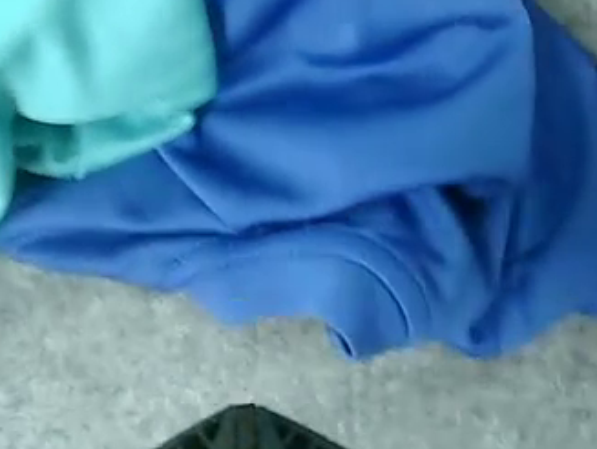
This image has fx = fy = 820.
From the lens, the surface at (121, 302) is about 10 inches away.
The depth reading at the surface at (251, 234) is 9 inches.
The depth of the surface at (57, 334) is 11 inches.
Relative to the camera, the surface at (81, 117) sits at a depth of 9 inches.
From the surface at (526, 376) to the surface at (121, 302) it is 5 inches.
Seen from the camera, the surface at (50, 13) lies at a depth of 8 inches.
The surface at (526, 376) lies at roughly 9 inches from the camera.
